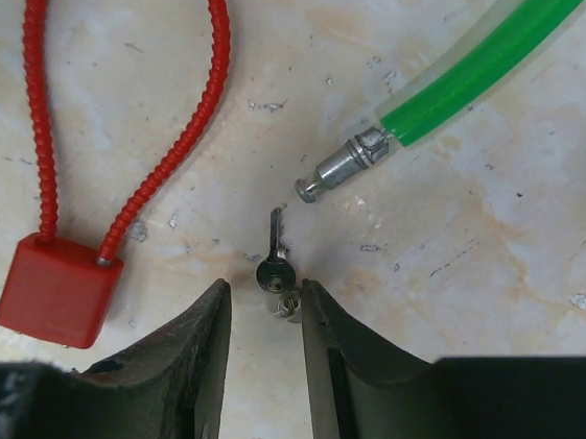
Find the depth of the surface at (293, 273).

15.0 cm.

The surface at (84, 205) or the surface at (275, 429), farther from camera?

The surface at (275, 429).

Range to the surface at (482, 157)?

14.1 cm.

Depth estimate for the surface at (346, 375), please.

6.8 cm.

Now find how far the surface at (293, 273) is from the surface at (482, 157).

7.7 cm.

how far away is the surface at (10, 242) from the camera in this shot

14.6 cm.

